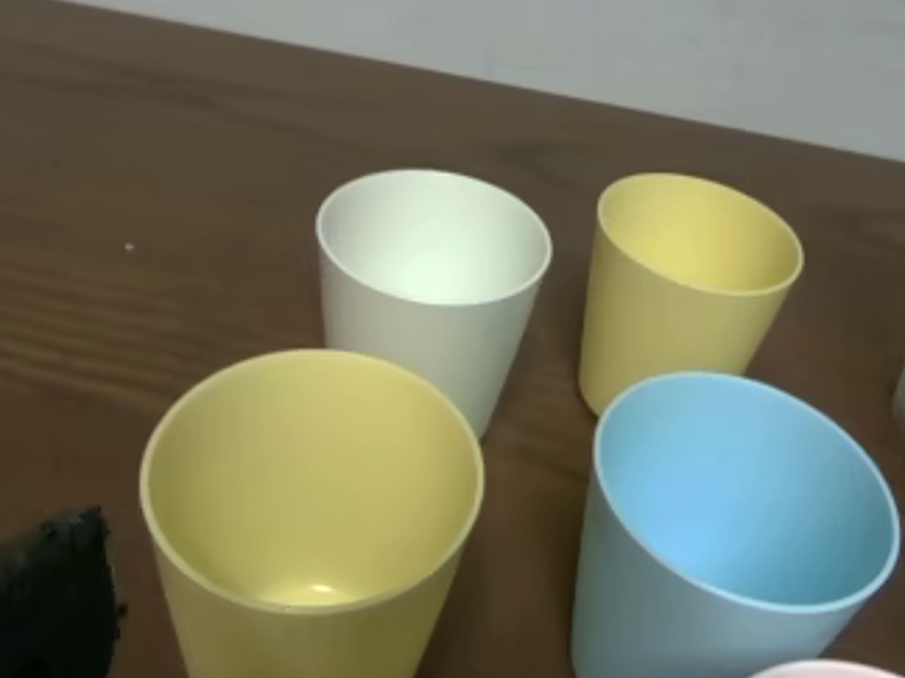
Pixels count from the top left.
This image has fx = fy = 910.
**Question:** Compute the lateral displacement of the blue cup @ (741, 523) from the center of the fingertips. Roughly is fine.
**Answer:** Right by 0.06m.

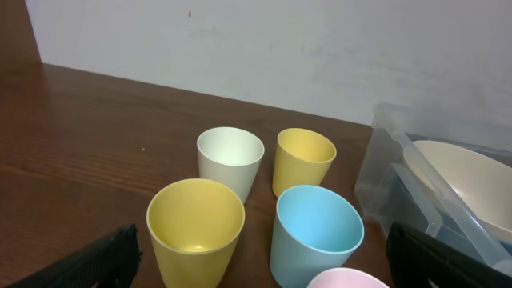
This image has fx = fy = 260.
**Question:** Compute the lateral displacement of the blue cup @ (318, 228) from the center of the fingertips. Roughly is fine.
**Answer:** Right by 0.06m.

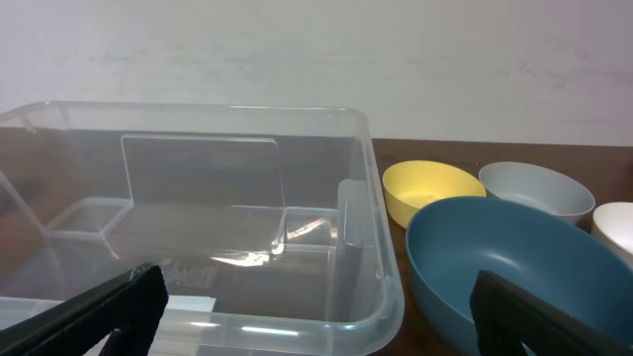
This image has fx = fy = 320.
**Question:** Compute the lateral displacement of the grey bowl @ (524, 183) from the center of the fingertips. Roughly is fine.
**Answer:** Right by 0.29m.

